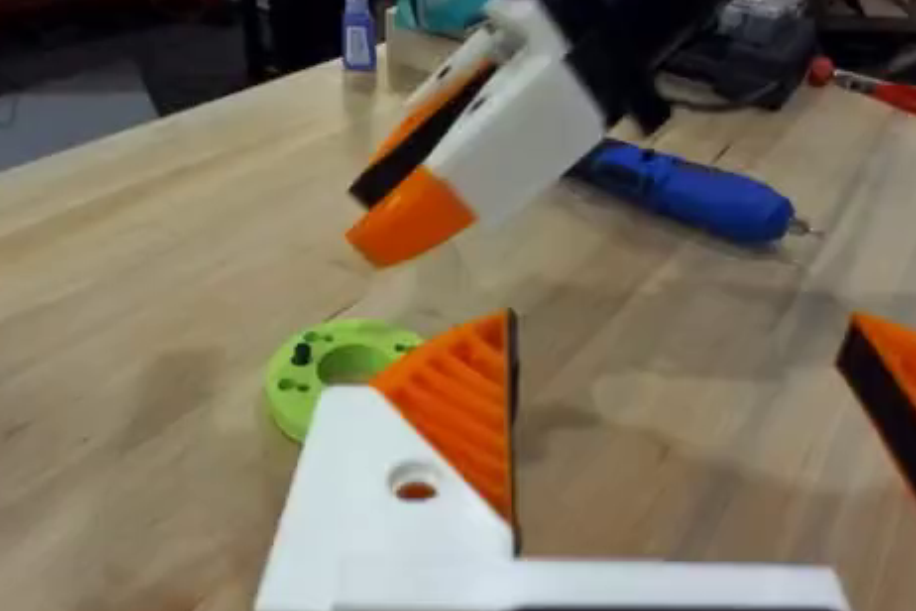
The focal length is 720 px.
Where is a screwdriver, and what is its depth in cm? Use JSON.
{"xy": [702, 197], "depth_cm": 53.9}
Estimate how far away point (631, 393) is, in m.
0.414
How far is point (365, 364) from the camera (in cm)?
40.4
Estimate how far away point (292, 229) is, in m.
0.525
